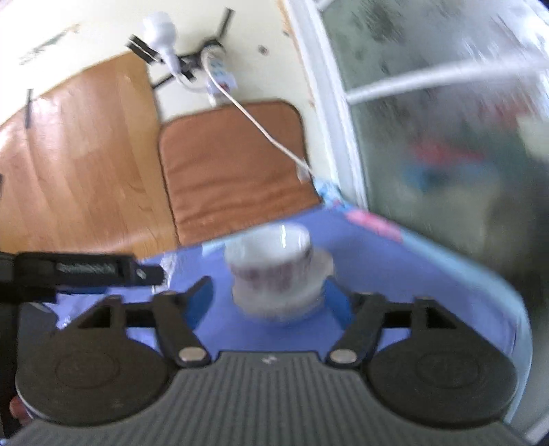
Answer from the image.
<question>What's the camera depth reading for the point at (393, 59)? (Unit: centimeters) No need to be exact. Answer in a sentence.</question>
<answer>The depth is 38 centimeters.</answer>
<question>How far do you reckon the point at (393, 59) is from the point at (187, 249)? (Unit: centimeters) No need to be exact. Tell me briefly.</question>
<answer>About 59 centimeters.</answer>
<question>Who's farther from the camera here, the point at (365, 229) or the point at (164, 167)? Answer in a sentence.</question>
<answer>That would be the point at (164, 167).</answer>
